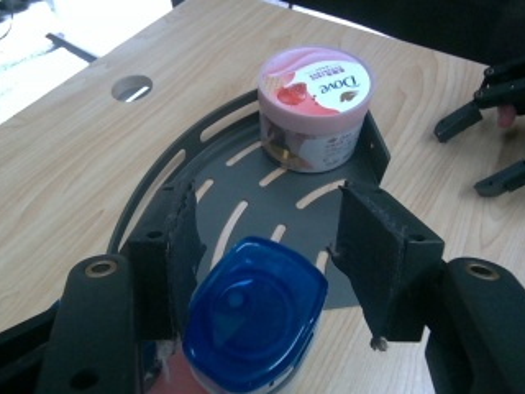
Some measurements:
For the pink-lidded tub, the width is 8.4 cm.
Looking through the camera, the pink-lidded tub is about 29.5 cm away.
